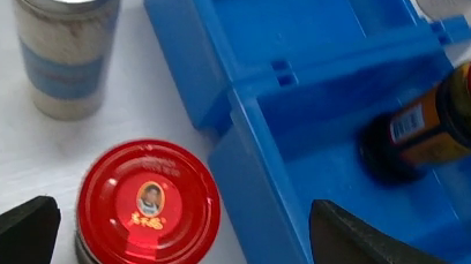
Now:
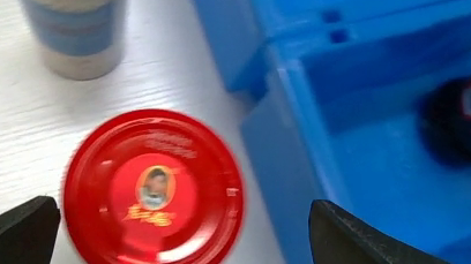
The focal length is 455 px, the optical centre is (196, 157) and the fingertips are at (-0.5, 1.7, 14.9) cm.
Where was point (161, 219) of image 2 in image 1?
[155, 223]
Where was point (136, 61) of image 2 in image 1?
[116, 104]
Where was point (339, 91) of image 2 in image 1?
[290, 125]
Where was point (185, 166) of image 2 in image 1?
[172, 182]
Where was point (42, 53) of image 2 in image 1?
[36, 98]
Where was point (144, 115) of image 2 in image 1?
[140, 143]
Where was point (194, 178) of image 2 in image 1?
[179, 191]
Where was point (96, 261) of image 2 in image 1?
[105, 258]
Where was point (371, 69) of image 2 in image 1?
[314, 106]
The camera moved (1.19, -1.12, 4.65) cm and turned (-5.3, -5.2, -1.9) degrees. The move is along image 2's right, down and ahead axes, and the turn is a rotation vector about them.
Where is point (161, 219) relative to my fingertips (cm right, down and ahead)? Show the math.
In image 1: (155, 223)
Lens distortion: small
With the camera's turn undone = (155, 223) rotated by (5.3, 5.2, 1.9) degrees = (195, 180)
Shift in y = 180 - 219 = -39 px
Pixels from centre = 180 - 157 = 23 px
Depth = (focal length * move down - pixels from centre * move ahead) / shift = (455 * (-1.12) - 23 * 4.65) / (-39) = (-509.6 - 106.95) / (-39) = -616.55 / (-39) = 15.8 cm
Right of the camera = (x - centre x) * depth / focal length = (161 - 196) * 15.8 / 455 = -1.2 cm
Down from the camera = (y - centre y) * depth / focal length = (219 - 157) * 15.8 / 455 = 2.2 cm
Offset = (right, down, depth) - fingertips = (-1.2, 2.2, 15.8) - (-0.5, 1.7, 14.9) = (-0.7, 0.5, 0.9) cm
Between the fingers? yes
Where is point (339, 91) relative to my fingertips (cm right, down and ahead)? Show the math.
In image 1: (290, 125)
Lens distortion: small
With the camera's turn undone = (290, 125) rotated by (5.3, 5.2, 1.9) degrees = (337, 85)
Shift in y = 85 - 91 = -6 px, too small to triangulate
Depth by eye ≈ 31.1 cm
Right of the camera = (x - centre x) * depth / focal length = (339 - 196) * 31.1 / 455 = 9.8 cm
Down from the camera = (y - centre y) * depth / focal length = (91 - 157) * 31.1 / 455 = -4.5 cm
Offset = (right, down, depth) - fingertips = (9.8, -4.5, 31.1) - (-0.5, 1.7, 14.9) = (10.3, -6.2, 16.2) cm
Between the fingers? no
